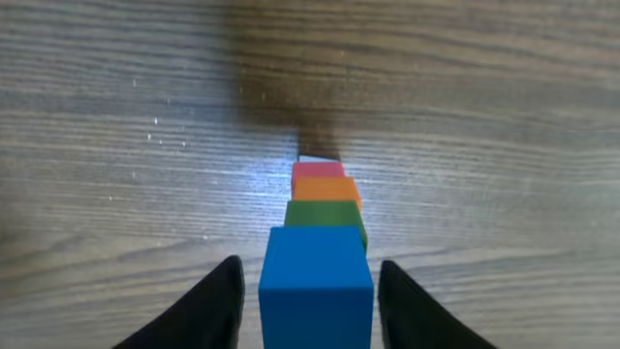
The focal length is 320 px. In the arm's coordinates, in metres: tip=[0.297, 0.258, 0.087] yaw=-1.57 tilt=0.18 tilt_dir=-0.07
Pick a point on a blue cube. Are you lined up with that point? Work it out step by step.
Blue cube: pixel (317, 290)
Going straight down, the gripper lands at: (309, 173)
Gap right in the picture ≈ 0.001 m
Gap up in the picture ≈ 0.012 m, after correcting for the viewing angle (in raw pixels, the point is below the landing spot)
Picture right, in the arm's axes = (cos(yaw), sin(yaw)) = (cos(-1.57), sin(-1.57)) = (0.001, -1.000)
Picture up, in the arm's axes = (-sin(yaw), cos(yaw)) = (1.000, 0.001)
Move = gap right × picture right + gap up × picture up = 0.001 × (0.001, -1.000) + 0.012 × (1.000, 0.001) = (0.012, -0.001) m
New position = tip + move = (0.297, 0.258) + (0.012, -0.001) = (0.309, 0.257) m
Length of the move = √(0.012² + (-0.001)²) = 0.012 m
Lined up (within 0.02 m)? 0.012 < 0.02, so yes
